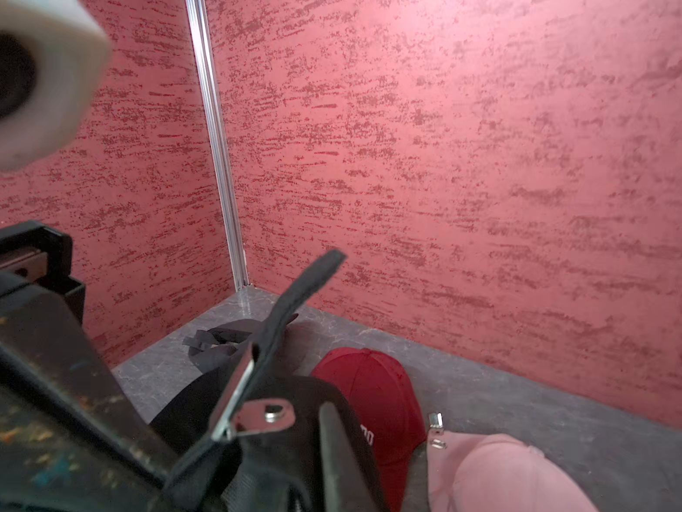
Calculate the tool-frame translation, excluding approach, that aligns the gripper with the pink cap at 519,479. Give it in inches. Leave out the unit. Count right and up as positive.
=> [9.4, -10.7]
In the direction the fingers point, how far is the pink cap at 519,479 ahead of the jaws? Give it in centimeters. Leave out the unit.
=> 13.1
